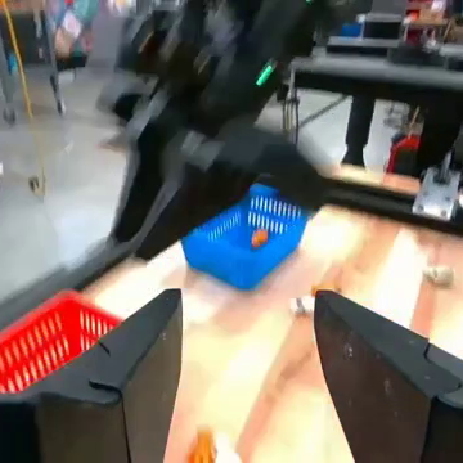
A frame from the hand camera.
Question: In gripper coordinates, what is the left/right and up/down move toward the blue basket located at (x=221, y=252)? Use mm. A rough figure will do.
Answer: left: 1 mm; down: 114 mm

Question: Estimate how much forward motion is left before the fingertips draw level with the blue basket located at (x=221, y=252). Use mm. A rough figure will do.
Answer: ~316 mm

